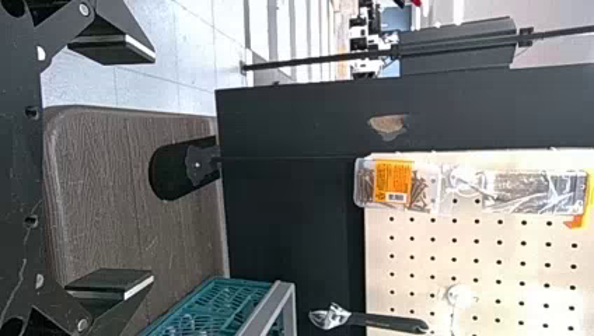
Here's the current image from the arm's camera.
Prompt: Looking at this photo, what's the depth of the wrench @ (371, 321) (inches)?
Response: 15.2 inches

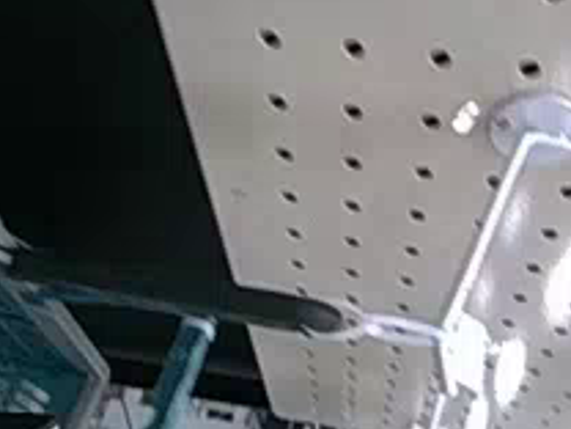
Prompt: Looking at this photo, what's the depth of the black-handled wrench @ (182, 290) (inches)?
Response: 6.7 inches

